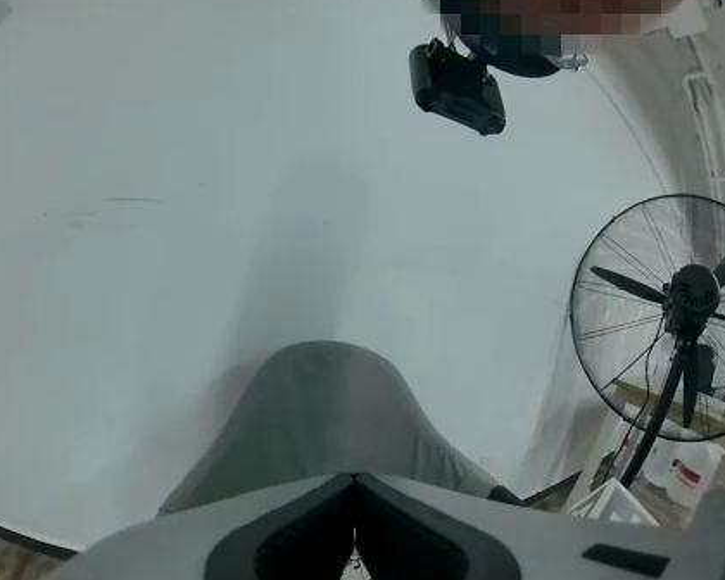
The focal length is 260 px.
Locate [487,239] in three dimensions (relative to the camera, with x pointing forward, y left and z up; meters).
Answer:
(0.660, -0.324, 0.141)

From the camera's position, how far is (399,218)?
0.563 m

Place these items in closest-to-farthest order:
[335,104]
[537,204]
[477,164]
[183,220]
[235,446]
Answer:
1. [235,446]
2. [183,220]
3. [335,104]
4. [477,164]
5. [537,204]

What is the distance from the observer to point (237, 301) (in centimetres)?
44.7

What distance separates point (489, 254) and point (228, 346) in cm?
65.3

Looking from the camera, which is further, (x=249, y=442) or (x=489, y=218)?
(x=489, y=218)

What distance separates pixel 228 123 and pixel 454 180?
1.631 feet

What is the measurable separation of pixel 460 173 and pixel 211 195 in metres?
0.547

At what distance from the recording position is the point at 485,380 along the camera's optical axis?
69.3cm

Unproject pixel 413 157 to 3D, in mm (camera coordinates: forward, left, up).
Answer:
(571, -112, 297)

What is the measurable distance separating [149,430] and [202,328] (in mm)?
243

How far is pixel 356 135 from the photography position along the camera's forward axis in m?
0.522

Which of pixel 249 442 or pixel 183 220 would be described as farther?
pixel 183 220

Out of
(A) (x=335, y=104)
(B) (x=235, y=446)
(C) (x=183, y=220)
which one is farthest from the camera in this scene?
(A) (x=335, y=104)

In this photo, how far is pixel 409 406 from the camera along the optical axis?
455mm

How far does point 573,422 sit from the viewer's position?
97.9 cm

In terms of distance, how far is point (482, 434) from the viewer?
71.0 cm

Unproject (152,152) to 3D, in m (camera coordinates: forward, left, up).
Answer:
(0.382, 0.366, 0.266)

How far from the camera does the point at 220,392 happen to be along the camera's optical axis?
43.0 centimetres

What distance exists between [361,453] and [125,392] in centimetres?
46.5

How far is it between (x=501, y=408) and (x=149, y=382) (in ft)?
3.129

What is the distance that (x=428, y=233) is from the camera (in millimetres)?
592

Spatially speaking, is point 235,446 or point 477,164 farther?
point 477,164
